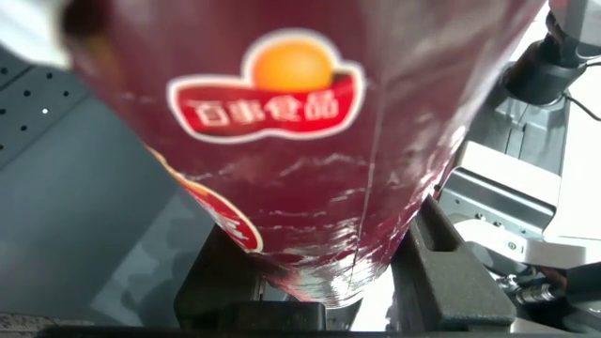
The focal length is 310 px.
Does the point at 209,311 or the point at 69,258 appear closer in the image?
the point at 209,311

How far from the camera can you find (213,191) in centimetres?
4.9

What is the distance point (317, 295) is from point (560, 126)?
53.8 cm

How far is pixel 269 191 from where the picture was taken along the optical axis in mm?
46

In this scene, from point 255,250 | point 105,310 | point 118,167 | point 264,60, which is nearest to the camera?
point 264,60

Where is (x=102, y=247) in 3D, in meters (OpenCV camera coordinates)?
(-0.163, 0.062, 0.259)

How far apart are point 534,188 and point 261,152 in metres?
0.484

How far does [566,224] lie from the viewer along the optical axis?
1.303ft

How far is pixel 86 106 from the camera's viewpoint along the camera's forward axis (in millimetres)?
326

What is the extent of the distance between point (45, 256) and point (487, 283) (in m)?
0.312

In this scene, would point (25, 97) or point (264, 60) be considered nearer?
point (264, 60)

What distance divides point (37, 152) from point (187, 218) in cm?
16.6

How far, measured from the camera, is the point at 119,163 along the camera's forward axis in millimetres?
297

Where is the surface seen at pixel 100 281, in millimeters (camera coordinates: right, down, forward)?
(-157, 86, 246)

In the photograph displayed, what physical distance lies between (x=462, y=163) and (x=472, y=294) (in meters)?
0.409

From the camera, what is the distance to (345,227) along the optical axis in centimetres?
5.6

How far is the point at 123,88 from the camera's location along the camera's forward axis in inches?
1.43

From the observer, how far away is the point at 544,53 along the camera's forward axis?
1.402ft

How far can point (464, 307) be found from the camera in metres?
0.064

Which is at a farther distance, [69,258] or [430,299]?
[69,258]

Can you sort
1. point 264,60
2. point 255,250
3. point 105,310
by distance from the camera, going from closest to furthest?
point 264,60 < point 255,250 < point 105,310

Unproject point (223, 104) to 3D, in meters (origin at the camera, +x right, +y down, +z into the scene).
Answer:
(-0.009, -0.008, 0.036)

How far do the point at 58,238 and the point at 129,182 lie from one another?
0.070 metres
